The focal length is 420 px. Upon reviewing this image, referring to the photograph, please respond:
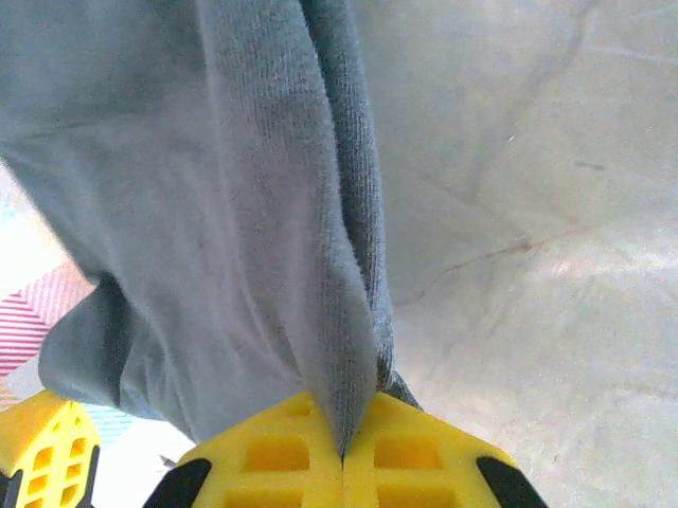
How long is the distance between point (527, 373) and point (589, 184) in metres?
0.060

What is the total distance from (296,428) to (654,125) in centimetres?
8.0

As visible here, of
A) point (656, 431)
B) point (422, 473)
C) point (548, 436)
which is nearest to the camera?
point (422, 473)

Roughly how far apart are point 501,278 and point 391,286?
0.035 m

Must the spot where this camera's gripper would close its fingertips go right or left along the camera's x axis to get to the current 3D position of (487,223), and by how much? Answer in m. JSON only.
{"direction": "right", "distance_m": 0.035}

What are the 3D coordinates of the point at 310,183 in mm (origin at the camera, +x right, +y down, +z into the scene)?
(-5, -15, 84)

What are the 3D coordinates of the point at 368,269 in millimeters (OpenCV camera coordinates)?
(7, 3, 92)

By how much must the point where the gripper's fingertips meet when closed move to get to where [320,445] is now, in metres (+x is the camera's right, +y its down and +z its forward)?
(-0.004, -0.004, -0.026)

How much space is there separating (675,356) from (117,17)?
0.165 metres

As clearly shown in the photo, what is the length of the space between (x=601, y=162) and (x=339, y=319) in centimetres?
5.7

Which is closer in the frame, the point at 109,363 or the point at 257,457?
the point at 257,457

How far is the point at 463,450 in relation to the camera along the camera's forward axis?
6.4 centimetres

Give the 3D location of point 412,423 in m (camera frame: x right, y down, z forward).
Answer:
(0.014, 0.030, 0.073)

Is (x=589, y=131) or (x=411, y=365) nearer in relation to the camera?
(x=589, y=131)

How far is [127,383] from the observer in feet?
0.706

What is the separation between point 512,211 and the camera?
0.093 meters

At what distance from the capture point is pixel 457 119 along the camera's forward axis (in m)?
0.088

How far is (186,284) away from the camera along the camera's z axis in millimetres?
178

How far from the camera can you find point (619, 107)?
0.071 metres

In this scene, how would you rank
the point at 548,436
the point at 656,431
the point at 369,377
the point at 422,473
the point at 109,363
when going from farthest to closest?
the point at 109,363, the point at 548,436, the point at 656,431, the point at 369,377, the point at 422,473

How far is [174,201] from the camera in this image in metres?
0.156

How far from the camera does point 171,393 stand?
0.208m

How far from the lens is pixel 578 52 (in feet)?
0.230

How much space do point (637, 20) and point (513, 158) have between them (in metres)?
0.029

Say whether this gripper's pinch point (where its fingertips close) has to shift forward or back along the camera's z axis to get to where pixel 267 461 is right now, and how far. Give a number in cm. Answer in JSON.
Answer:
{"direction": "back", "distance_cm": 2.2}

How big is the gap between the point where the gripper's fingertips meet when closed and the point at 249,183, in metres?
0.056

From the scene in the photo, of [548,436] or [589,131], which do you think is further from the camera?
[548,436]
